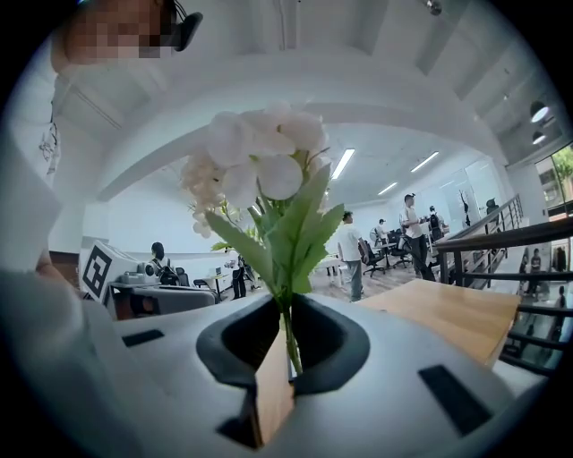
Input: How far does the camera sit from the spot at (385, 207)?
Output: 543 cm
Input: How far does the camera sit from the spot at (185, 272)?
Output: 278 cm
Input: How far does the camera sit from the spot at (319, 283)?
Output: 377 cm
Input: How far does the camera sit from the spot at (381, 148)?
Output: 321 cm
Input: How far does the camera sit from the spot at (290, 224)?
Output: 8 cm
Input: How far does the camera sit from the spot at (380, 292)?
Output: 210 cm
